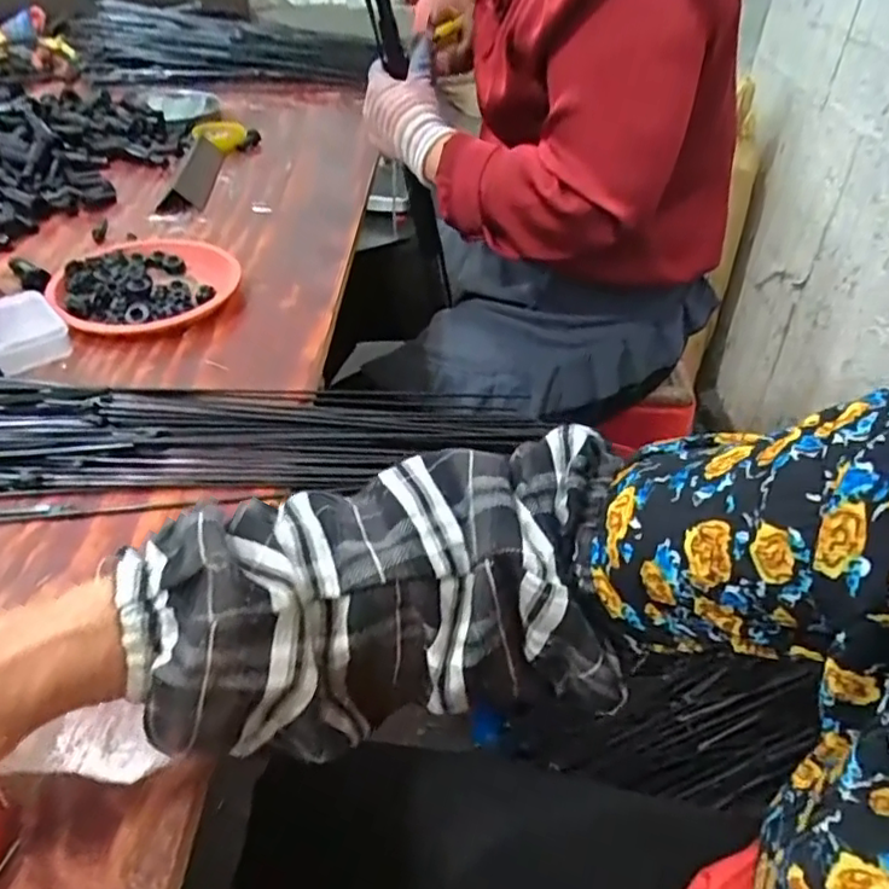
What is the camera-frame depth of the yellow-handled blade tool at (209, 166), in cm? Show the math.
Edges: (238, 122), (158, 215)
True size parallel to the image plane ≈ 14.2 cm
Size in pixels = √((238 - 158)² + (215 - 122)²) = 123 px
Focal length ≈ 720 px
Depth = focal length × true size / size in pixels = 720 × 14.2 / 123 = 83.1 cm
